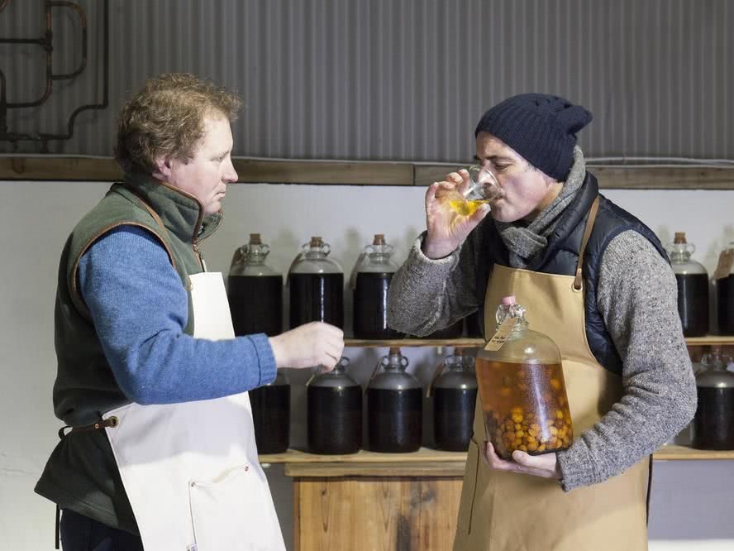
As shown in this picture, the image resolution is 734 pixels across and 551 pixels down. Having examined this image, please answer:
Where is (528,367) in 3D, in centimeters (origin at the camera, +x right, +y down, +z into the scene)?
(27, 15, 151)

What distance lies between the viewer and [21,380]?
2.97 meters

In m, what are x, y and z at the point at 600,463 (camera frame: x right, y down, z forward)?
(0.38, 0.31, 1.48)

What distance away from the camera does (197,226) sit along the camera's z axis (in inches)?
57.4

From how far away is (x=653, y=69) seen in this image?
323 cm

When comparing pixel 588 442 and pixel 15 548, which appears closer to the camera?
pixel 588 442

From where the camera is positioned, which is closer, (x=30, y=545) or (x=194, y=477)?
(x=194, y=477)

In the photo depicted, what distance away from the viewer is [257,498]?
1491 millimetres

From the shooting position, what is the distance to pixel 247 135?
3.09 metres

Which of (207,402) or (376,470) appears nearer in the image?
(207,402)

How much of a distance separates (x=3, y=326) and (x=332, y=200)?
3.84 ft

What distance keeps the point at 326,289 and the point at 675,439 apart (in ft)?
4.29

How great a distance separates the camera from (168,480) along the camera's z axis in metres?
1.42

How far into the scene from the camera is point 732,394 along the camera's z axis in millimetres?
2927

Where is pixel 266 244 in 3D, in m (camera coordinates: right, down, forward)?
(-0.34, -0.10, 3.01)

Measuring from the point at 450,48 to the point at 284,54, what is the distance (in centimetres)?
58

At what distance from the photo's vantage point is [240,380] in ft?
4.08

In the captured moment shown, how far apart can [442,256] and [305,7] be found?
5.51 feet

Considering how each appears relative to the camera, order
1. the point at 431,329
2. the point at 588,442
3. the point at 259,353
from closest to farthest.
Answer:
the point at 259,353 → the point at 588,442 → the point at 431,329

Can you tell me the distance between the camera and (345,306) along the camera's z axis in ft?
9.98

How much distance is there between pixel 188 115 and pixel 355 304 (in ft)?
5.16

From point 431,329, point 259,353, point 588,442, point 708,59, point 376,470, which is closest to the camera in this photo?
point 259,353

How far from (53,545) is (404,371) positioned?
4.26 ft
